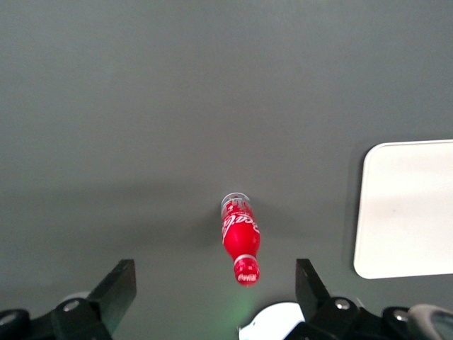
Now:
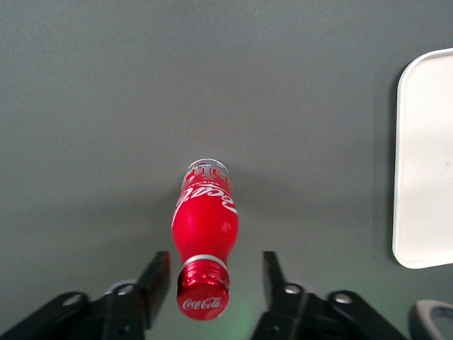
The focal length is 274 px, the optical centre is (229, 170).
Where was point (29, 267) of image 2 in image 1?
[109, 250]
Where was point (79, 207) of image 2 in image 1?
[150, 215]
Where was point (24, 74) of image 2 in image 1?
[132, 131]
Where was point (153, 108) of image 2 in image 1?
[208, 159]
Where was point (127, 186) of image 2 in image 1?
[183, 205]
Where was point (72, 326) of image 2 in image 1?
on the gripper
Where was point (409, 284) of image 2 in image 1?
[363, 290]
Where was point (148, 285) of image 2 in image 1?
on the gripper
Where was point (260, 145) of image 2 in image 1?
[272, 188]
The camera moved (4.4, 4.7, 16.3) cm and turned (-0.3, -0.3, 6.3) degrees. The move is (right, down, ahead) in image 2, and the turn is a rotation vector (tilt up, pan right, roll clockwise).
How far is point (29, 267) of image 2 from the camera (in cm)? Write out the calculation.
In image 1: (109, 250)
Lens distortion: small
Corrected for the turn = (109, 250) rotated by (0.3, 0.3, -6.3) degrees = (120, 261)
Shift in x = 120 − 29 = 91 px
Pixels from centre = 120 − 229 = -109 px
Depth = (focal length × move right − pixels from centre × move ahead) / shift = (274 × 4.4 − (-109) × 16.3) / 91 = (1205.6 − (-1776.7)) / 91 = 2982.3 / 91 = 32.8 cm
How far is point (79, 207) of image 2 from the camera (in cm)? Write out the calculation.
In image 1: (150, 215)
Lens distortion: small
Corrected for the turn = (150, 215) rotated by (0.3, 0.3, -6.3) degrees = (157, 222)
Shift in x = 157 − 79 = 78 px
Pixels from centre = 157 − 229 = -72 px
Depth = (focal length × move right − pixels from centre × move ahead) / shift = (274 × 4.4 − (-72) × 16.3) / 78 = (1205.6 − (-1173.6)) / 78 = 2379.2 / 78 = 30.5 cm
